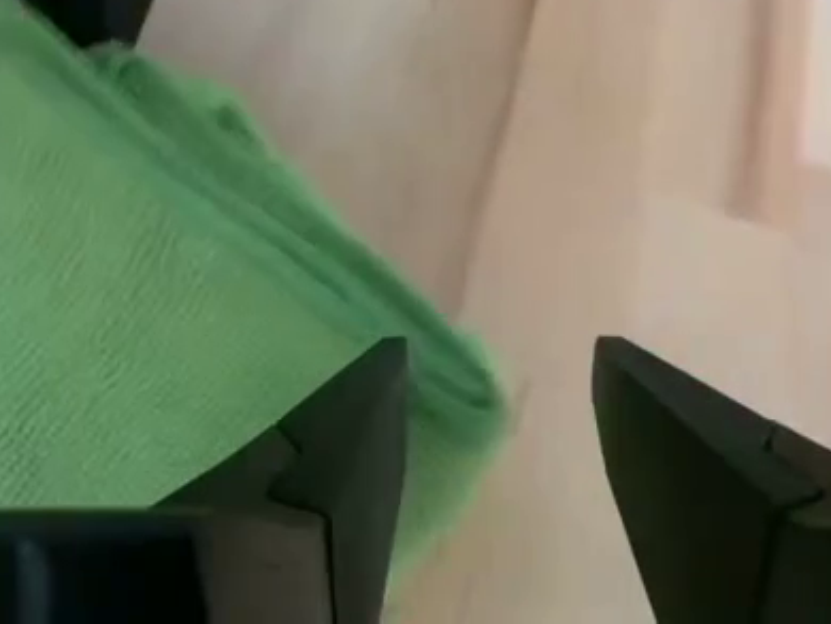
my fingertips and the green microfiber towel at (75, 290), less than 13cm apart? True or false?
True.
